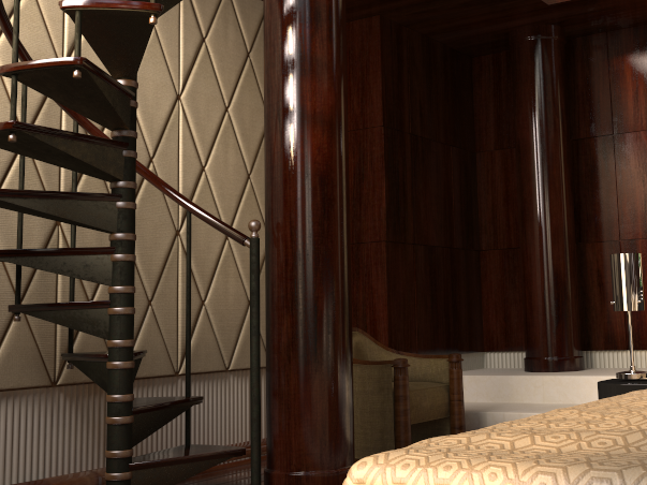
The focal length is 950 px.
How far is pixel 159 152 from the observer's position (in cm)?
403

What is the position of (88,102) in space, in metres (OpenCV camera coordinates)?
(-0.71, -0.43, 2.96)

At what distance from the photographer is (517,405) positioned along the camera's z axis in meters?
4.76

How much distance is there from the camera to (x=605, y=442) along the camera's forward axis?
4.55 feet

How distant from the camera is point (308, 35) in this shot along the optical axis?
341 centimetres

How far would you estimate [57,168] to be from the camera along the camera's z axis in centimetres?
362

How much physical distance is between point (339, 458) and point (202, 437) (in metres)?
1.02

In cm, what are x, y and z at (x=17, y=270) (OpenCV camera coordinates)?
(-102, 9, 331)

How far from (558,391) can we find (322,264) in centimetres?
195

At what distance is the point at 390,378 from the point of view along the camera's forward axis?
388 centimetres

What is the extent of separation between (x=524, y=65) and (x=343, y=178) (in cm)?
222

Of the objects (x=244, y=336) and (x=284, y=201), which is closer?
(x=284, y=201)

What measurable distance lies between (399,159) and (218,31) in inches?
49.6

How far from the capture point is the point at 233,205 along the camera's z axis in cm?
437

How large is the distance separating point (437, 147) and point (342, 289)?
2.24 meters

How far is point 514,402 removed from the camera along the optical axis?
488 centimetres

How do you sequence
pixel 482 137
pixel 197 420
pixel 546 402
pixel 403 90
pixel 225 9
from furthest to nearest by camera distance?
pixel 482 137 → pixel 403 90 → pixel 546 402 → pixel 225 9 → pixel 197 420

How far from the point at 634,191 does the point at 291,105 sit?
260 cm

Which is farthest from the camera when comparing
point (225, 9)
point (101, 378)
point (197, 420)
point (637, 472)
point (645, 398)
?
point (225, 9)

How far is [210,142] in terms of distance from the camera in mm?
4280

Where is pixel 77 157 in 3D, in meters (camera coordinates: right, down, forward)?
(-0.74, -0.26, 2.96)

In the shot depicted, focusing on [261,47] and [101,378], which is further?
[261,47]

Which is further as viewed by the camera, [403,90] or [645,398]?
[403,90]
